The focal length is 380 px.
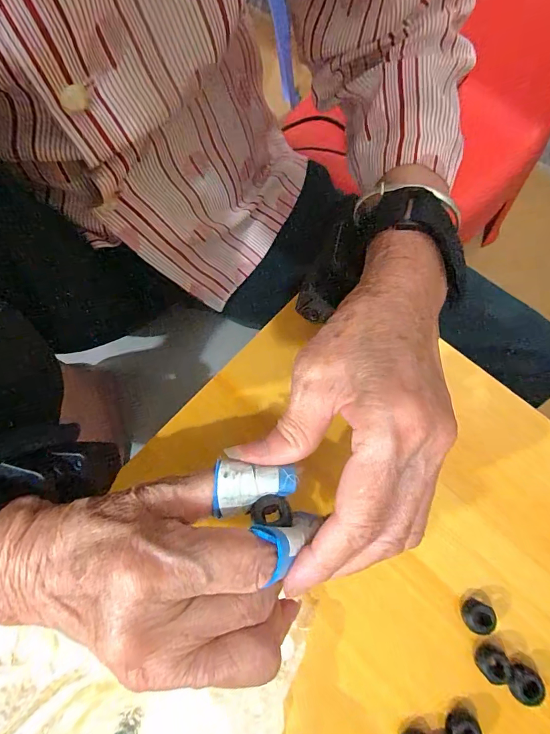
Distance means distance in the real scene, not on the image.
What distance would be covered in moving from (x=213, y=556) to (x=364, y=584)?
141 mm

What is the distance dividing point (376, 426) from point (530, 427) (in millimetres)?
185

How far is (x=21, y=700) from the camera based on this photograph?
8.49 inches

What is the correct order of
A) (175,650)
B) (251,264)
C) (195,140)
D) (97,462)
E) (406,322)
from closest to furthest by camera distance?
(175,650) < (406,322) < (97,462) < (195,140) < (251,264)

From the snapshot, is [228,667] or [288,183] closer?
[228,667]

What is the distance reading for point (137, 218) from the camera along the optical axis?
0.256m

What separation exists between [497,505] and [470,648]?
0.273 ft

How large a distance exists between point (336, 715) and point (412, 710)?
0.139 ft

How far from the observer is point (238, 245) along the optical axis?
336 mm

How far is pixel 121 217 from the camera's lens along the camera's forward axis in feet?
0.824

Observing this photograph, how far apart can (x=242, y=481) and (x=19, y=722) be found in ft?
0.653

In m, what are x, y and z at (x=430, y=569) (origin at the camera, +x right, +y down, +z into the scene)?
(0.096, 0.124, 0.234)

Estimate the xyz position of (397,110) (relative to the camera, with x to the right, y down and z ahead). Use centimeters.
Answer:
(6.8, -14.3, 21.3)

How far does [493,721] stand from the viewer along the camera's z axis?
0.689 ft

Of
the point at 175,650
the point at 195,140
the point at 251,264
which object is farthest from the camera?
the point at 251,264

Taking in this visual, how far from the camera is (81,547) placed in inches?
5.86

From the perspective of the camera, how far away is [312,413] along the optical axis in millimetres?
169

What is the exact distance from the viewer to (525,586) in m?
0.229

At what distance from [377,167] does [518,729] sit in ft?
1.050

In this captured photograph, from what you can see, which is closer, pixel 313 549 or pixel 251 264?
pixel 313 549

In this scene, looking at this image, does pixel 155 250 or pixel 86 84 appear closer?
pixel 86 84

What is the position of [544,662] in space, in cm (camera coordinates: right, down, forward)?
(15.4, 16.8, 21.8)

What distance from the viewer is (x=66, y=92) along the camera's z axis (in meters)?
0.170
